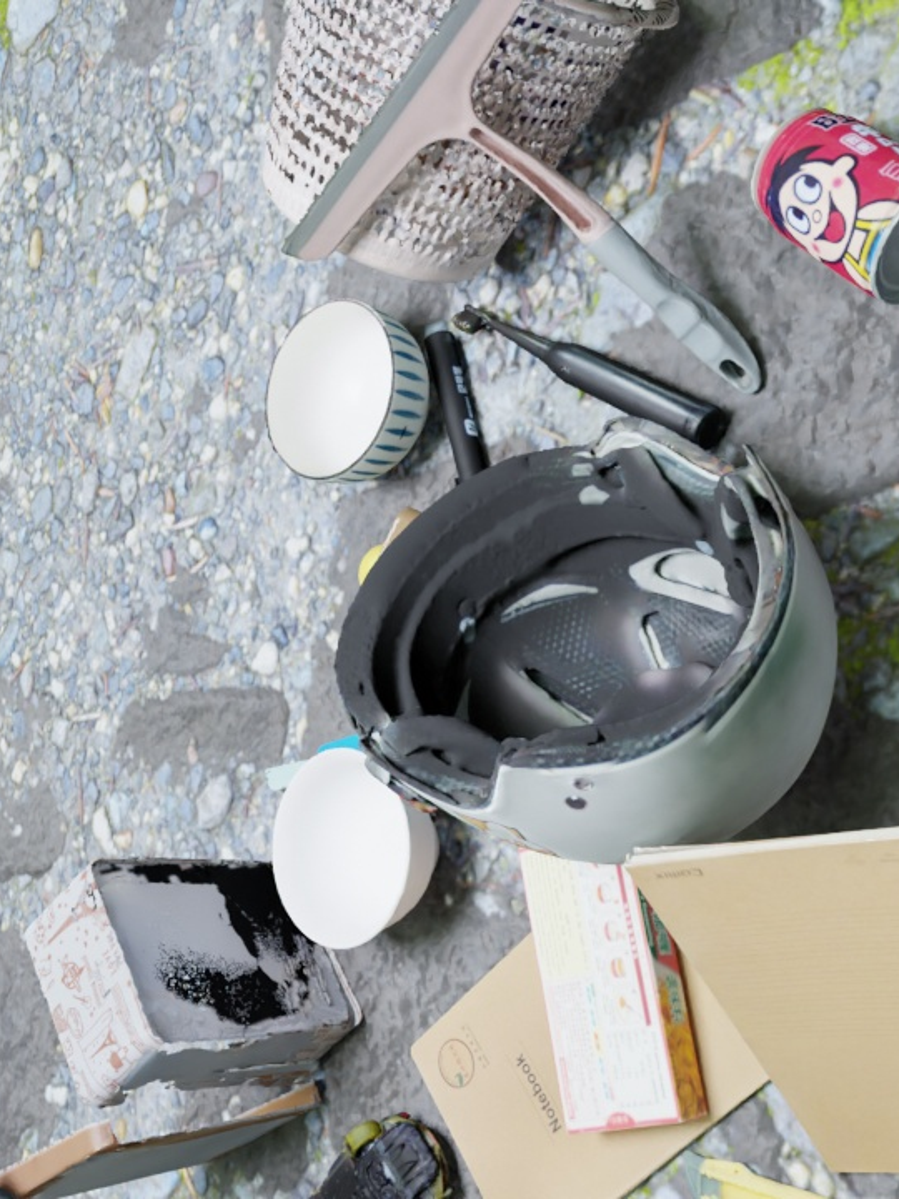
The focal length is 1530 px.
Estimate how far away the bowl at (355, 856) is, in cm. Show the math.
Edge pixels: (290, 777), (415, 905)
Real span parallel to the image plane: about 11.0 cm
Span in pixels = sqrt((415 - 290)^2 + (905 - 777)^2) = 179 px
Distance = focal length * real span / span in pixels = 1530 * 11.0 / 179 = 94.0 cm
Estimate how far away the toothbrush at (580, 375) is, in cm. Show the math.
Edge pixels: (459, 311), (725, 434)
Real span parallel to the image plane: about 17.1 cm
Span in pixels = sqrt((725 - 459)^2 + (434 - 311)^2) = 293 px
Distance = focal length * real span / span in pixels = 1530 * 17.1 / 293 = 89.3 cm
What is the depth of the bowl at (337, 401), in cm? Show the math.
Edge pixels: (348, 300), (348, 481)
Real span parallel to the image plane: about 11.7 cm
Span in pixels = 481 - 300 = 181 px
Distance = focal length * real span / span in pixels = 1530 * 11.7 / 181 = 98.9 cm
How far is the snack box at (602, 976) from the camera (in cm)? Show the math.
Edge pixels: (584, 861), (633, 1130)
Real span parallel to the image plane: about 14.7 cm
Span in pixels = sqrt((633 - 584)^2 + (1130 - 861)^2) = 273 px
Distance = focal length * real span / span in pixels = 1530 * 14.7 / 273 = 82.4 cm
